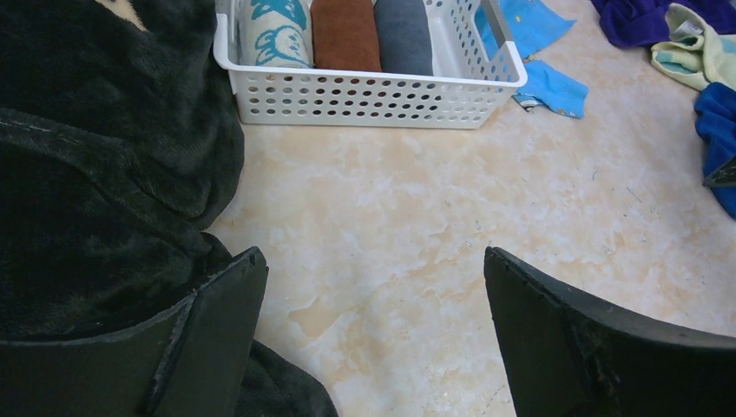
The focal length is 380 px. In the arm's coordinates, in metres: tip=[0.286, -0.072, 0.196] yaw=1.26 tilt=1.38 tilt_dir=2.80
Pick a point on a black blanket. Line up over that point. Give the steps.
Black blanket: at (121, 134)
Where the gripper would land: (331, 339)
Error right in the image ≈ -0.121 m
Error up in the image ≈ 0.064 m
Image right, in the arm's axes = (cos(yaw), sin(yaw)) = (cos(1.26), sin(1.26)) = (0.306, 0.952)
Image up, in the arm's axes = (-sin(yaw), cos(yaw)) = (-0.952, 0.306)
Move = error right * image right + error up * image up = -0.121 * (0.306, 0.952) + 0.064 * (-0.952, 0.306) = (-0.098, -0.096) m
Goal = tip + move = (0.286, -0.072) + (-0.098, -0.096) = (0.188, -0.168) m
Distance to move = sqrt((-0.098)^2 + (-0.096)^2) = 0.137 m
Lined up before moving (within 0.02 m)? 0.137 >= 0.02, so no
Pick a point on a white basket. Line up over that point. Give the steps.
White basket: at (287, 95)
Where the gripper would land: (331, 339)
Error right in the image ≈ -0.058 m
Error up in the image ≈ 0.200 m
Image right, in the arm's axes = (cos(yaw), sin(yaw)) = (cos(1.26), sin(1.26)) = (0.306, 0.952)
Image up, in the arm's axes = (-sin(yaw), cos(yaw)) = (-0.952, 0.306)
Move = error right * image right + error up * image up = -0.058 * (0.306, 0.952) + 0.200 * (-0.952, 0.306) = (-0.208, 0.006) m
Goal = tip + move = (0.286, -0.072) + (-0.208, 0.006) = (0.078, -0.066) m
Distance to move = sqrt((-0.208)^2 + 0.006^2) = 0.208 m
Lined up before moving (within 0.02 m)? 0.208 >= 0.02, so no
